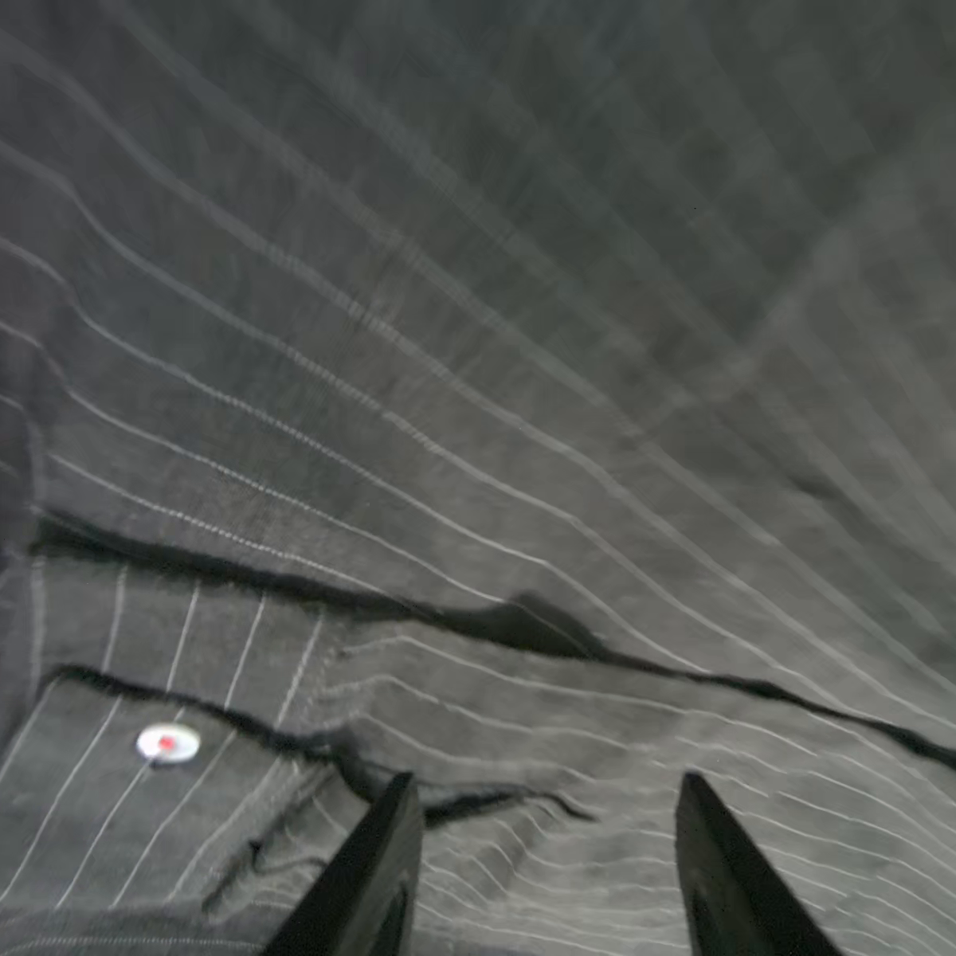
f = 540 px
> Which direction, left or right, do you sweep the small pale button at x=167, y=742 to get it closer to the gripper, as the camera sees it?
right
> Suppose the small pale button at x=167, y=742 gets flicked horizontally so it leaves the picture as soon as possible. Does it go right or left?
left
